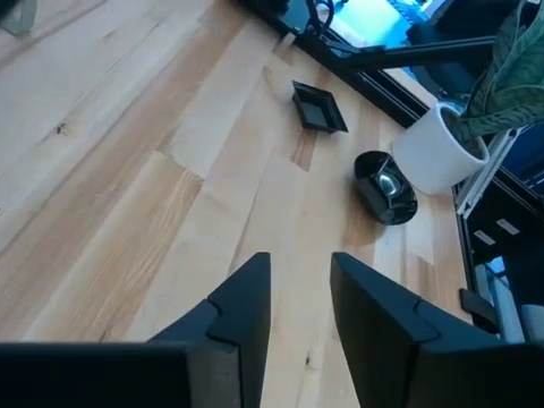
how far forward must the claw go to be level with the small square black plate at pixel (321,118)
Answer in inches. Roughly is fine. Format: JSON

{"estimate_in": 13}

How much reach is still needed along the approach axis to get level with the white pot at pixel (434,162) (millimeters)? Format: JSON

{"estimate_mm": 341}

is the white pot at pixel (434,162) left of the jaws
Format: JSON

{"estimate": false}

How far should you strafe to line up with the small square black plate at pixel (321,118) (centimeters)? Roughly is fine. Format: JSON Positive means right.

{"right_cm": 5}

